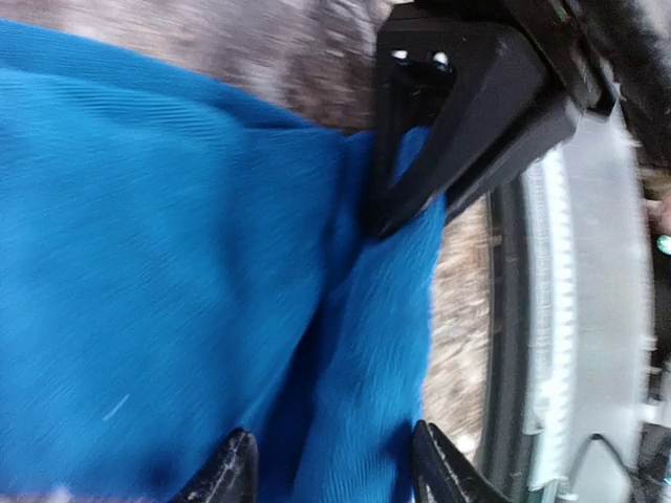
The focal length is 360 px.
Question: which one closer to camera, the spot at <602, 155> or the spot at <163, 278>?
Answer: The spot at <163, 278>.

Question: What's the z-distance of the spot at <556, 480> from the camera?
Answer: 210 mm.

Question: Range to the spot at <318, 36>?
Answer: 147 mm.

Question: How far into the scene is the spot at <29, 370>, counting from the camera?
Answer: 67 mm.

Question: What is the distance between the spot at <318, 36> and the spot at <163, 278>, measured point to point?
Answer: 128 mm.

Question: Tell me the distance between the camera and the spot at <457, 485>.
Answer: 60 mm.

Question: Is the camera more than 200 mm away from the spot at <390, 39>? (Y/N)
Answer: N.

